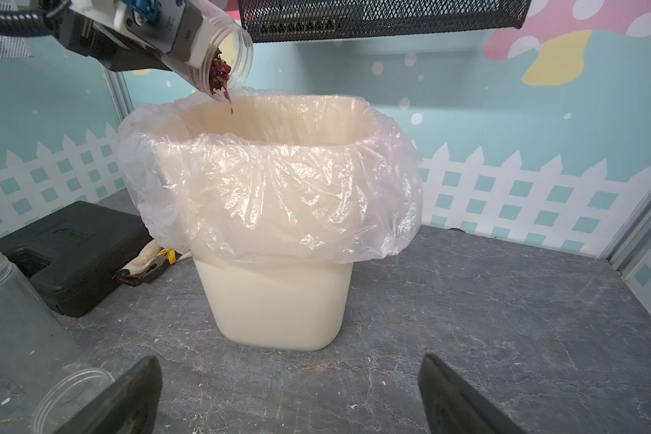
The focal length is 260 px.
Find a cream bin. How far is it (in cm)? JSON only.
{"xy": [274, 300], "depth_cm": 28.5}
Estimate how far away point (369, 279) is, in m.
0.46
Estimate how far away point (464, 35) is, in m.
0.46
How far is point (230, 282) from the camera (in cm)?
28.1
